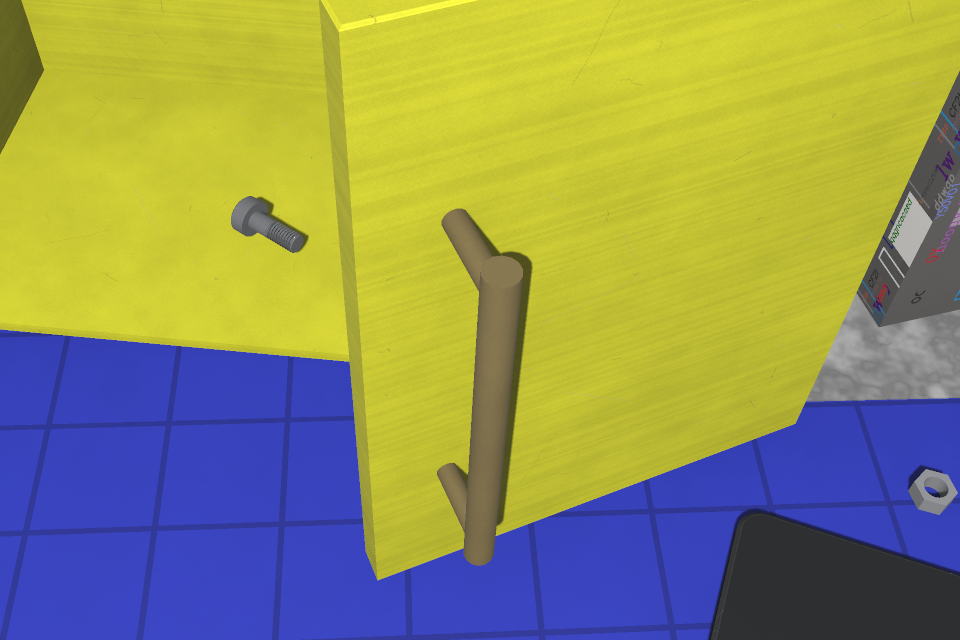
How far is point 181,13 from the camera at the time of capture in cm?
59.9

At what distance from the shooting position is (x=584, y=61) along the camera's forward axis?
28.1cm

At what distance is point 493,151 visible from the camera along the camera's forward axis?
292 millimetres

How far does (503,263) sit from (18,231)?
36.5 cm

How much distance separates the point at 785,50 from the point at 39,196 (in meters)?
0.409

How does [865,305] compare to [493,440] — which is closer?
[493,440]

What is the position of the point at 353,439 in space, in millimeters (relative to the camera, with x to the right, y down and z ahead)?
(-56, 53, 498)

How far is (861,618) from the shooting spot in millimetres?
445

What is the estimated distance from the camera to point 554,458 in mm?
436

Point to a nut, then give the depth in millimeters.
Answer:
(937,484), 490 millimeters

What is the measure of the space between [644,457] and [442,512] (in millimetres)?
93

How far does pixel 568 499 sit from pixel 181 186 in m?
0.267

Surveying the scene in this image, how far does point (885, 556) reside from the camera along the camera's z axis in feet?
1.517

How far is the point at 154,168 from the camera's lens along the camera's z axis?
0.591m

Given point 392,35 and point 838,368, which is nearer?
point 392,35

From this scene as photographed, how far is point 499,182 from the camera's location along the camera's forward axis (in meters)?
0.302

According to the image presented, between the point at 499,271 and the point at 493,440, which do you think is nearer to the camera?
the point at 499,271

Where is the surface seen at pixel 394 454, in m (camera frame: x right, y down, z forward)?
(-0.029, 0.046, 0.384)
